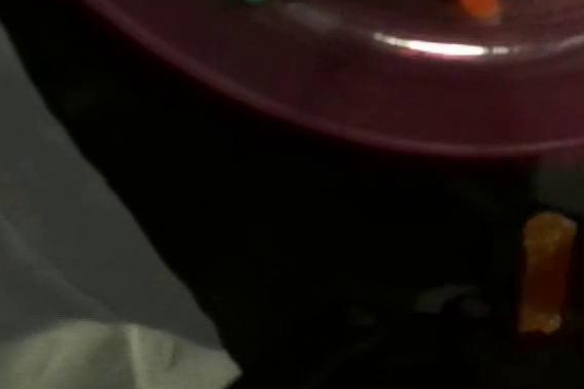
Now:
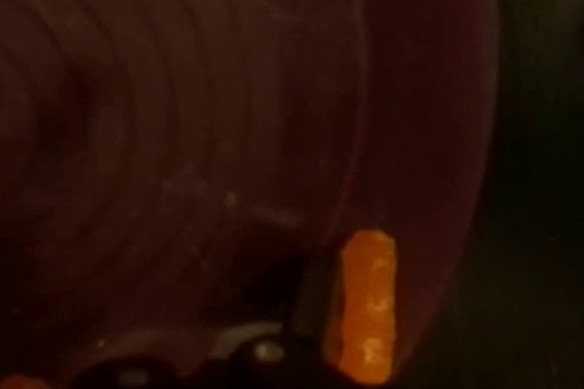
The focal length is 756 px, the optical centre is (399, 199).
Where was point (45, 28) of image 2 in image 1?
out of view
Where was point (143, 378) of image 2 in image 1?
on the gripper
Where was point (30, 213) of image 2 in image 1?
out of view
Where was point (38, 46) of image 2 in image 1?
out of view
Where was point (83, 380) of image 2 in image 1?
on the gripper
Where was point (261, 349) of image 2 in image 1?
on the gripper
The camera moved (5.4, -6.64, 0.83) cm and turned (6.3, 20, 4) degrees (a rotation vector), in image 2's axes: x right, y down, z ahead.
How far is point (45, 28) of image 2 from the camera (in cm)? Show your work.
Match in image 1: out of view, so can't triangulate
Depth by eye ~ 11.9 cm
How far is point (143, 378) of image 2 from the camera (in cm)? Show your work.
Match in image 1: it moves with the camera, so can't triangulate
Depth by eye ~ 10.6 cm
